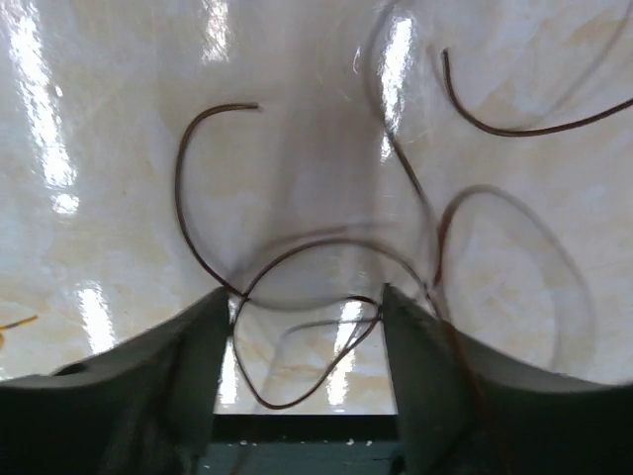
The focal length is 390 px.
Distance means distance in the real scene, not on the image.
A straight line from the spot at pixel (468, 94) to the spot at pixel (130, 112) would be 10.4 cm long.
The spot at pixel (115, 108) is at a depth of 11.5 cm.
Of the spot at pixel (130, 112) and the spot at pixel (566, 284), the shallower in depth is the spot at pixel (130, 112).
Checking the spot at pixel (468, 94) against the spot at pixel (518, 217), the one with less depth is the spot at pixel (468, 94).
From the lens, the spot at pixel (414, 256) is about 14.9 cm away.
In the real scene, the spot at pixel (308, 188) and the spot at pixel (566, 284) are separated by 11.8 cm, point to point.
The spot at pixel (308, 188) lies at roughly 13.2 cm from the camera.
